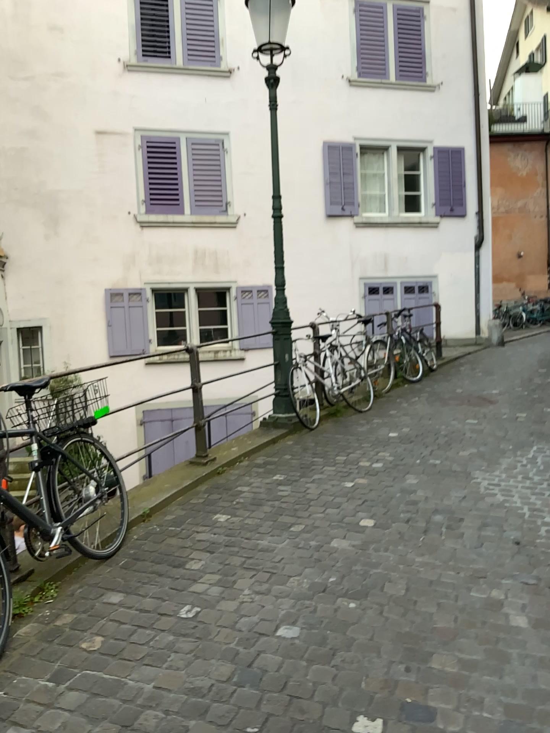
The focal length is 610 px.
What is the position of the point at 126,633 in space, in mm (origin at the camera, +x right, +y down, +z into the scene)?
(-622, 1114, 2547)

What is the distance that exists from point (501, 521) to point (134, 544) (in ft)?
6.89

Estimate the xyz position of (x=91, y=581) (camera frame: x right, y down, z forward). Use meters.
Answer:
(-0.90, 1.05, 2.99)

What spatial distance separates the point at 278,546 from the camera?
11.0 feet

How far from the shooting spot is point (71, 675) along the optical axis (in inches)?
90.1

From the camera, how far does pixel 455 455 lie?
483 cm

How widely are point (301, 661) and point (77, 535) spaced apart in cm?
165

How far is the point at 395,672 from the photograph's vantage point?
2.24 m

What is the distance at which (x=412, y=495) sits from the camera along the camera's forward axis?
13.3 feet

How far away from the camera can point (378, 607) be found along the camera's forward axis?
2.69m

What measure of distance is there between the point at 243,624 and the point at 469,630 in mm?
930

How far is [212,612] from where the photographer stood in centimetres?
268

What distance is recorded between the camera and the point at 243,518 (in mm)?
3777

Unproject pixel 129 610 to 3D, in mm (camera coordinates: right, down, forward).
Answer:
(-653, 1089, 2723)

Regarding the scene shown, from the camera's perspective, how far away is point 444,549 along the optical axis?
3227 millimetres

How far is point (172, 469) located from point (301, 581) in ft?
6.97
